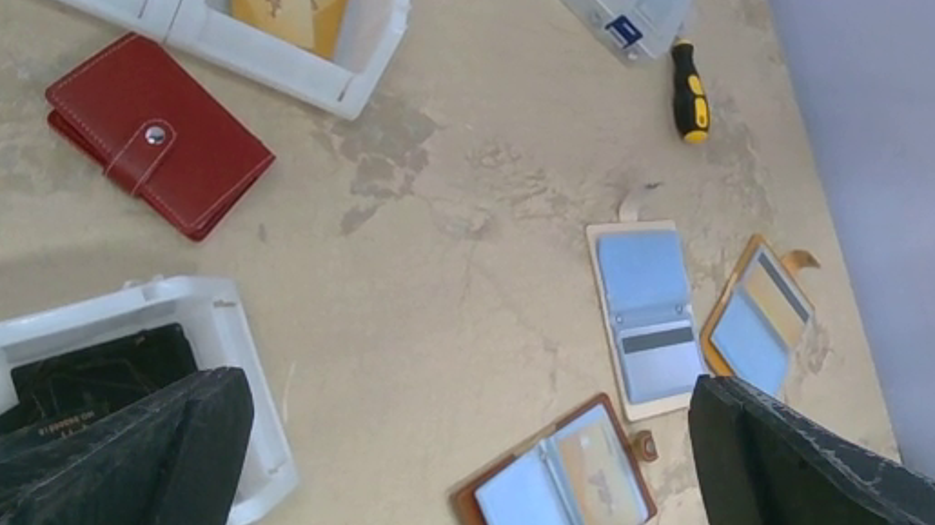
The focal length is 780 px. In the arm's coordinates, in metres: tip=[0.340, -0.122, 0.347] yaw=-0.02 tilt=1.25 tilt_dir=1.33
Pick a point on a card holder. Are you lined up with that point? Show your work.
Card holder: pixel (167, 144)
Where the gripper would land if lowered vertically: (136, 477)
Error right in the image ≈ -0.017 m, after correcting for the viewing angle (in raw pixels, the point is right of the landing spot)
Error up in the image ≈ 0.177 m
Image right, in the arm's axes = (cos(yaw), sin(yaw)) = (cos(-0.02), sin(-0.02)) = (1.000, -0.020)
Image up, in the arm's axes = (-sin(yaw), cos(yaw)) = (0.020, 1.000)
Move = error right * image right + error up * image up = -0.017 * (1.000, -0.020) + 0.177 * (0.020, 1.000) = (-0.013, 0.177) m
Goal = tip + move = (0.340, -0.122) + (-0.013, 0.177) = (0.327, 0.055) m
Length of the move = sqrt((-0.013)^2 + 0.177^2) = 0.177 m
Lined up (within 0.02 m)? 0.177 >= 0.02, so no
